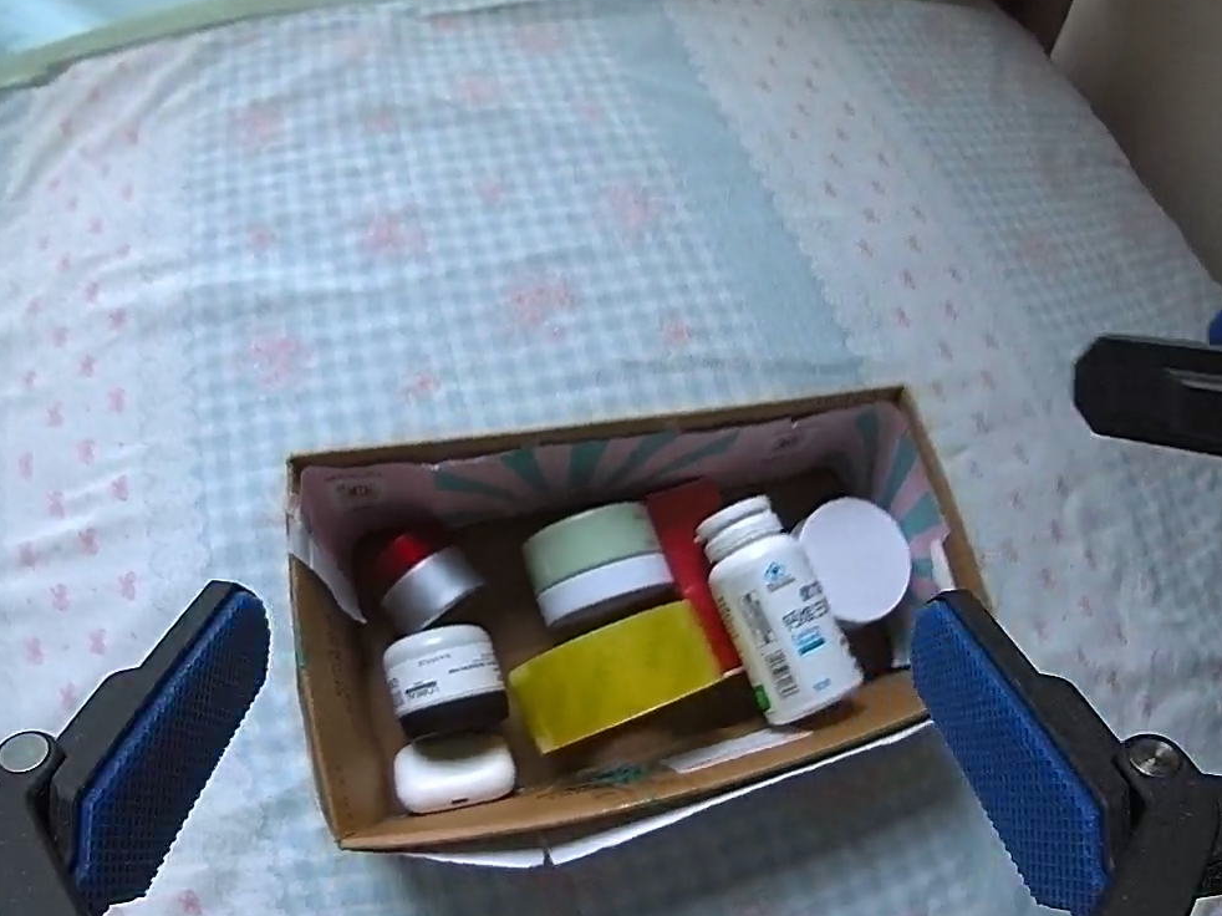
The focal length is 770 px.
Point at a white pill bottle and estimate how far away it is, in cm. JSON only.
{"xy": [780, 615], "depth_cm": 33.2}
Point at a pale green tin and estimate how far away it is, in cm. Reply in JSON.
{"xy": [595, 551], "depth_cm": 35.6}
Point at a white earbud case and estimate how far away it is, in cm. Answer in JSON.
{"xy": [454, 774], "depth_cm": 32.2}
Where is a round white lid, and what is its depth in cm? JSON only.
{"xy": [855, 565], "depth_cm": 38.0}
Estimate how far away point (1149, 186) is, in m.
0.82
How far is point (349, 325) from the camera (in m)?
0.47
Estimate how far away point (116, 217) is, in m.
0.48
